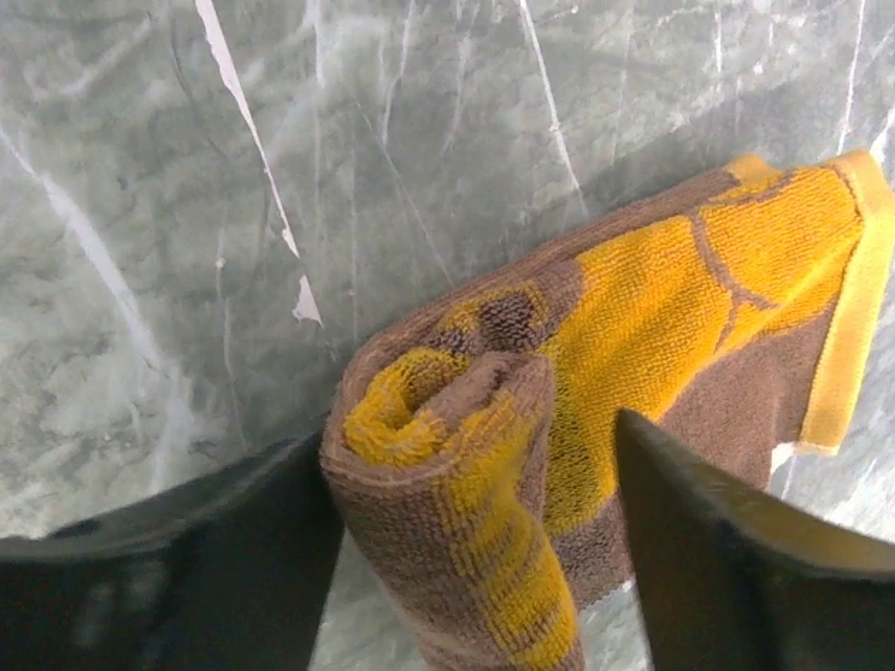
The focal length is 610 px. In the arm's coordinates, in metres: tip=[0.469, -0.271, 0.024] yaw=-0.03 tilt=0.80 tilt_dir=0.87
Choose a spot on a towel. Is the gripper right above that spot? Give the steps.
Towel: at (687, 312)
Spot straight below the gripper: (482, 416)
Error right in the picture ≈ 0.061 m
Error up in the picture ≈ 0.021 m
Picture right, in the arm's axes = (cos(yaw), sin(yaw)) = (cos(-0.03), sin(-0.03)) = (1.000, -0.030)
Picture up, in the arm's axes = (-sin(yaw), cos(yaw)) = (0.030, 1.000)
Move = error right × picture right + error up × picture up = 0.061 × (1.000, -0.030) + 0.021 × (0.030, 1.000) = (0.062, 0.019) m
Target = tip + move = (0.469, -0.271) + (0.062, 0.019) = (0.531, -0.252) m
Length of the move = √(0.062² + 0.019²) = 0.065 m
Lined up (within 0.02 m)? 0.065 ≥ 0.02, so no
